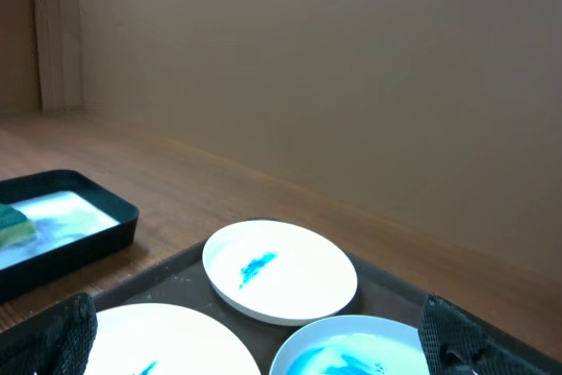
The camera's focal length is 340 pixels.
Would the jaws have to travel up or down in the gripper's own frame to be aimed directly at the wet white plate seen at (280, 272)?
Down.
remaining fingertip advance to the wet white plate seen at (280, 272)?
261 mm.
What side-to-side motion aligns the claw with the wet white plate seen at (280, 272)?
Right by 26 mm.
